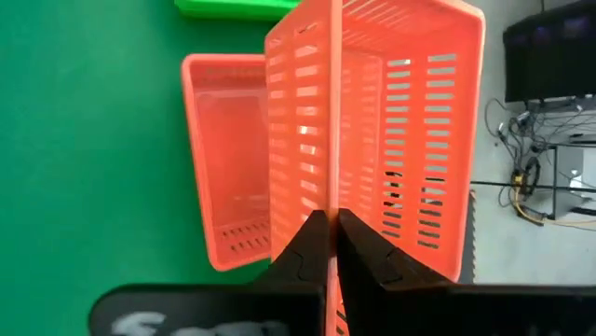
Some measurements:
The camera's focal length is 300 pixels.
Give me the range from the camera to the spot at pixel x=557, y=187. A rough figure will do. Estimated at 1.99 m.
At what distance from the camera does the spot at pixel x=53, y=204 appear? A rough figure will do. It's 0.22 m away.
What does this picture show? It shows a dark gripper at orange-red plastic baskets by a green surface, with cables and equipment off to the right.
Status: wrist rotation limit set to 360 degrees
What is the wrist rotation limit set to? 360 degrees
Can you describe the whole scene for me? Two orange-red plastic baskets with slotted sides sit over a green surface, with part of a bright green object at the top edge. A dark gripper reaches in from the bottom of the view. On the right there is a pale floor with tangled cables and some dark equipment.
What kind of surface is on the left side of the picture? It is a plain, flat green surface.
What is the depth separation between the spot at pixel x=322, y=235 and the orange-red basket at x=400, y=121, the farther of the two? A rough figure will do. The orange-red basket at x=400, y=121 is 0.10 m farther back.
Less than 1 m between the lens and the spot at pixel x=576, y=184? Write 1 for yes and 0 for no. 0
